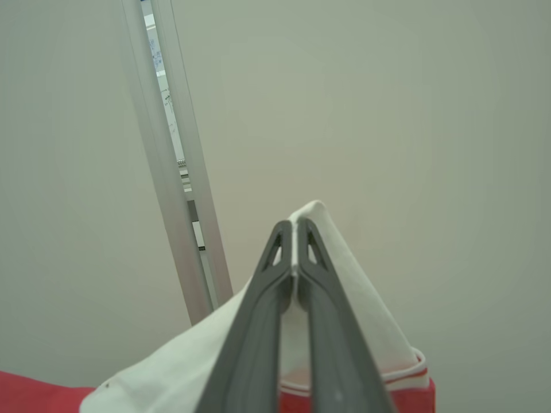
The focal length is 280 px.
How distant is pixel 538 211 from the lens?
390mm

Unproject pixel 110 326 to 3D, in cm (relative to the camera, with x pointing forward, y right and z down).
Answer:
(50.0, -29.1, 21.3)

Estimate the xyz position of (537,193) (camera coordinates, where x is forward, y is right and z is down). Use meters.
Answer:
(0.386, 0.378, -0.019)

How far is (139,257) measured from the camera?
469mm

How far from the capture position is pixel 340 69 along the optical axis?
0.389 metres

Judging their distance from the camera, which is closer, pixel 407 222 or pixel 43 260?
pixel 407 222

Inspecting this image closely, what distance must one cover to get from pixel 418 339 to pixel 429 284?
0.094 meters

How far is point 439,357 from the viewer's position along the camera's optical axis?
0.441m

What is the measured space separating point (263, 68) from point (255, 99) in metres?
0.044

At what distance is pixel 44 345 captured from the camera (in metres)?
0.525

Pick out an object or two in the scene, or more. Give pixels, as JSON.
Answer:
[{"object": "white sleeve", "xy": [364, 310]}]

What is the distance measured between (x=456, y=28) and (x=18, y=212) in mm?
737

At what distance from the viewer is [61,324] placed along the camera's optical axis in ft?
1.679

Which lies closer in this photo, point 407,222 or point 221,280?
point 407,222

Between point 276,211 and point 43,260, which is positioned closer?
point 276,211

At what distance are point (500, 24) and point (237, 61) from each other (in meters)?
0.362

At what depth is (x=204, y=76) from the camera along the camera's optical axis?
411 millimetres

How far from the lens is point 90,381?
0.527 meters
